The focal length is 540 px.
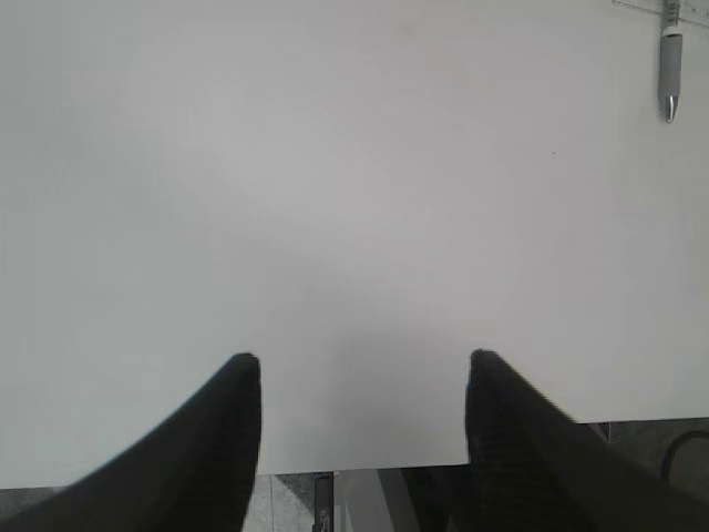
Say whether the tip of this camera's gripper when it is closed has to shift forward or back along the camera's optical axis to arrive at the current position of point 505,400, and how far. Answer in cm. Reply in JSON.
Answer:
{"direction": "back", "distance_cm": 2.5}

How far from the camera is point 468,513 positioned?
2.132 feet

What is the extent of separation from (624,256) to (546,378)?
0.10 m

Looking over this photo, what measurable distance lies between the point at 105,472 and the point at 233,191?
0.28m

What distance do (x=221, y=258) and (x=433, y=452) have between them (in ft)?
0.63

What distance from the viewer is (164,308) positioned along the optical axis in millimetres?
345

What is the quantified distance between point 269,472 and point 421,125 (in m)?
0.25

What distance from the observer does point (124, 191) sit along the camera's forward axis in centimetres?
33.9

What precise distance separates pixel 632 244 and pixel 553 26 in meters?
0.15

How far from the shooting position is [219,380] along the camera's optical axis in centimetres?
10.2

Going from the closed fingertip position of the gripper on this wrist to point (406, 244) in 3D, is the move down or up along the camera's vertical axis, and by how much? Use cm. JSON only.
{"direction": "up", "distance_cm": 3.4}

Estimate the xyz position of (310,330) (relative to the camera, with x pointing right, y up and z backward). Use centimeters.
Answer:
(-2.9, -5.4, -35.4)

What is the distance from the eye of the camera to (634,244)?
14.51 inches

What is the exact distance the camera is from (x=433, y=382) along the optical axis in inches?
14.33

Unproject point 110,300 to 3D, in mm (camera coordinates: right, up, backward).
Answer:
(-153, -33, -342)

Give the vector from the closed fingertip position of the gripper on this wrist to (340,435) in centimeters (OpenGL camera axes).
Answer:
(-1.2, -9.2, -24.0)

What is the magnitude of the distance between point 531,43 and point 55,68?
295mm

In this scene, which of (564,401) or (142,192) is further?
(564,401)

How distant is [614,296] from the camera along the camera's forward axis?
1.215 feet

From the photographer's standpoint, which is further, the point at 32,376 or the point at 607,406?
the point at 607,406

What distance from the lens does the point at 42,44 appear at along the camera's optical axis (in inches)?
12.96

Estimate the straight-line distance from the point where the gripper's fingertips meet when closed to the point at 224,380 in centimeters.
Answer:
3.3

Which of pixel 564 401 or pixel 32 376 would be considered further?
pixel 564 401

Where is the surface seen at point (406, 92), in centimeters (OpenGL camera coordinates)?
(3.2, 9.9, -34.8)

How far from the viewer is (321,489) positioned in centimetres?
92.8
